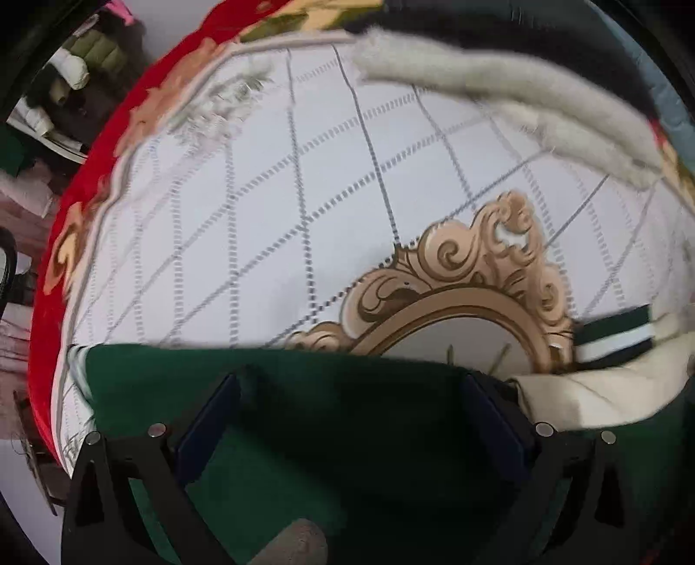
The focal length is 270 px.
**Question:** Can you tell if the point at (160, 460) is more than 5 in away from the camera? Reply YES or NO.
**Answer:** NO.

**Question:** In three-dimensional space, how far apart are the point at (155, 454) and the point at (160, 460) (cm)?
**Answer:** Approximately 0.4 cm.

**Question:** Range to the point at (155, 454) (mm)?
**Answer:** Approximately 52 mm.

